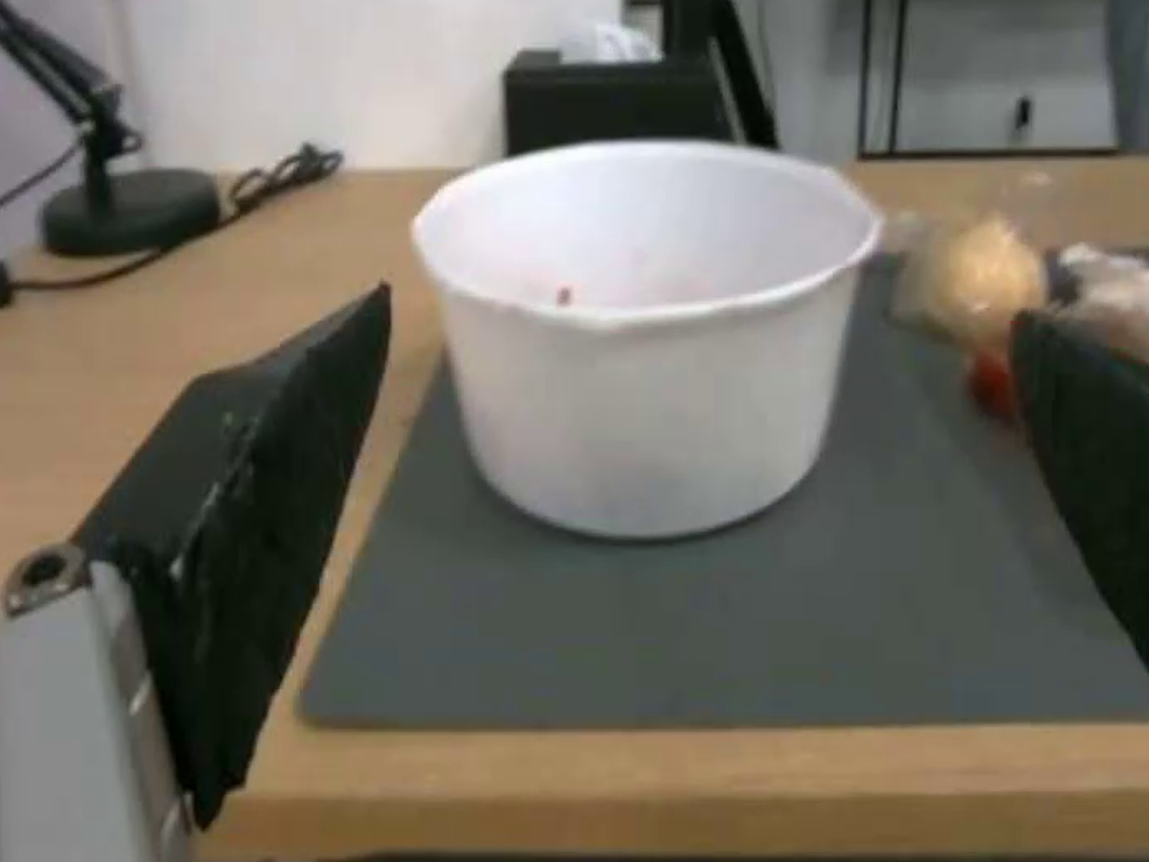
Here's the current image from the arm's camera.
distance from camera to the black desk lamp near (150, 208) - 69.8 cm
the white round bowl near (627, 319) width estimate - 17.9 cm
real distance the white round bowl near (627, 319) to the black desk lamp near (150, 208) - 58.2 cm
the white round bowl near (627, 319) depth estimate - 30.9 cm
